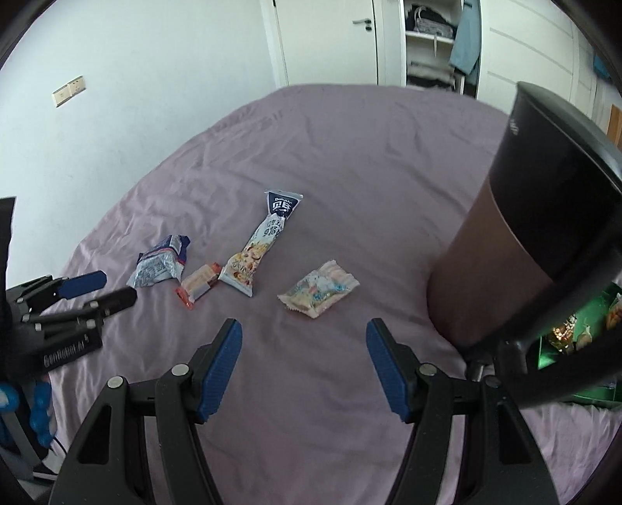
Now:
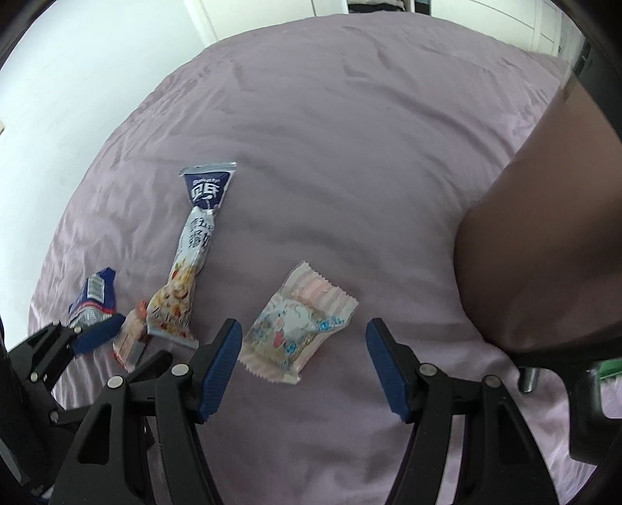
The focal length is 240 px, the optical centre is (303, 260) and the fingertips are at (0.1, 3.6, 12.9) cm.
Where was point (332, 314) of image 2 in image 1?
[344, 284]
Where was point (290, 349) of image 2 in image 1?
[316, 297]
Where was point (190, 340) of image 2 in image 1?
[249, 288]
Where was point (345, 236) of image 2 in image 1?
[359, 252]
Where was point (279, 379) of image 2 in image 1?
[305, 312]
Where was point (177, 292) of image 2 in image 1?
[254, 255]
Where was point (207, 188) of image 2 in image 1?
[284, 205]
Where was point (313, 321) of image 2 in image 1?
[334, 284]
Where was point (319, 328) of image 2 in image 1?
[336, 288]
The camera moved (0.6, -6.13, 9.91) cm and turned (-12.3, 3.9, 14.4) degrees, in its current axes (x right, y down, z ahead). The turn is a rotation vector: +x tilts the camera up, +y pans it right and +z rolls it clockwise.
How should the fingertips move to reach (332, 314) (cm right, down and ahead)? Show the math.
Match in image 1: (344, 284)
Lens distortion: small
Corrected for the turn = (344, 284) rotated by (12.3, -3.9, -14.4) degrees = (326, 224)
Parallax in y = 224 - 314 = -90 px
Pixels from centre = 224 - 260 = -36 px
Depth = (focal length * move down - pixels from centre * move ahead) / parallax = (240 * (-6.13) - (-36) * 9.91) / (-90) = (-1471.2 - (-356.76)) / (-90) = -1114.44 / (-90) = 12.4 cm
Right of the camera = (x - centre x) * depth / focal length = (332 - 303) * 12.4 / 240 = 1.5 cm
Down from the camera = (y - centre y) * depth / focal length = (314 - 260) * 12.4 / 240 = 2.8 cm
From the fingertips = (right, down, depth) - fingertips = (1.5, 2.8, 12.4) - (0.1, 3.6, 12.9) = (1.4, -0.8, -0.5) cm
Between the fingers? yes
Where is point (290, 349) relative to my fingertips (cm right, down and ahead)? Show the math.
Match in image 1: (316, 297)
Lens distortion: small
Corrected for the turn = (316, 297) rotated by (12.3, -3.9, -14.4) degrees = (302, 243)
Parallax in y = 243 - 349 = -106 px
Pixels from centre = 243 - 260 = -17 px
Depth = (focal length * move down - pixels from centre * move ahead) / parallax = (240 * (-6.13) - (-17) * 9.91) / (-106) = (-1471.2 - (-168.47)) / (-106) = -1302.73 / (-106) = 12.3 cm
Right of the camera ~ -0.7 cm
Down from the camera ~ 4.8 cm
From the fingertips = (right, down, depth) - fingertips = (-0.7, 4.8, 12.3) - (0.1, 3.6, 12.9) = (-0.8, 1.2, -0.6) cm
Between the fingers? yes
